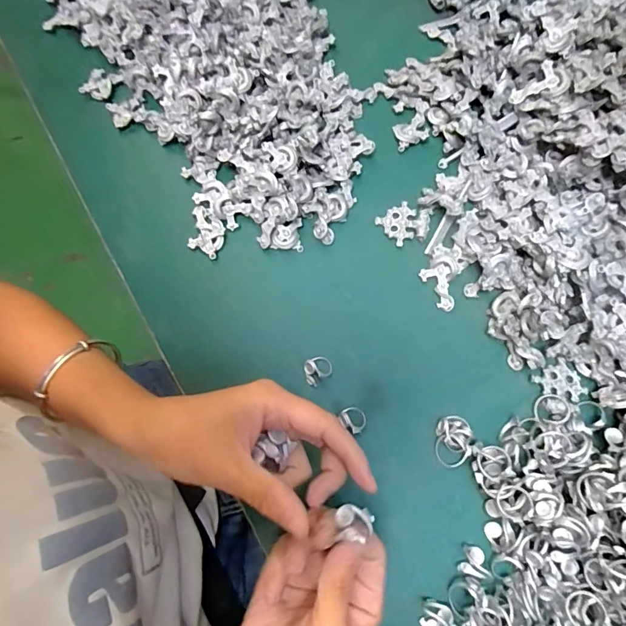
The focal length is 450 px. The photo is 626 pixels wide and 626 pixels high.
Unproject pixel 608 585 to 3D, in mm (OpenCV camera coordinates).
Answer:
(187, 172, 283)

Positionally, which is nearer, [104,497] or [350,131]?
[104,497]

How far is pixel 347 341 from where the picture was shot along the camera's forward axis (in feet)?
1.219

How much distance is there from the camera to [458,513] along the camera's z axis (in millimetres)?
326

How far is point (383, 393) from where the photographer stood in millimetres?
356

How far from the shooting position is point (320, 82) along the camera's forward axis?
0.408m

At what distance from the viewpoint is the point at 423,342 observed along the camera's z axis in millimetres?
367

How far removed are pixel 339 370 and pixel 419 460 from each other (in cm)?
9.0

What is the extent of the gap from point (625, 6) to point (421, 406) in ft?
1.205

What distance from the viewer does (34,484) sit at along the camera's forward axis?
0.752 feet

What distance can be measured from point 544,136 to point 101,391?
39.0cm

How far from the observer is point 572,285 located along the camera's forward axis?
34.5cm

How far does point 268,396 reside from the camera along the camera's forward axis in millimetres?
242

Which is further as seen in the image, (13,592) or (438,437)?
(438,437)

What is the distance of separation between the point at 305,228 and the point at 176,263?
0.117m

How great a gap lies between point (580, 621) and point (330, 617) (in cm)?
18.0

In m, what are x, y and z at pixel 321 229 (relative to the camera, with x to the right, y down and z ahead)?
(0.007, -0.070, 0.375)

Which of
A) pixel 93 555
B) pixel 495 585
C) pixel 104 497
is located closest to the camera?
pixel 93 555

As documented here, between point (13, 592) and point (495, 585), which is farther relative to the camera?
point (495, 585)

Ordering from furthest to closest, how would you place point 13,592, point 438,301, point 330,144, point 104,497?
point 330,144
point 438,301
point 104,497
point 13,592

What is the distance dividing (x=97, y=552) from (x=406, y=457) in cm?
21.1

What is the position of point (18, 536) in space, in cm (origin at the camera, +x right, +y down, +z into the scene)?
(-14.2, 10.8, 21.6)

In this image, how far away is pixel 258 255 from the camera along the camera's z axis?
1.279 ft
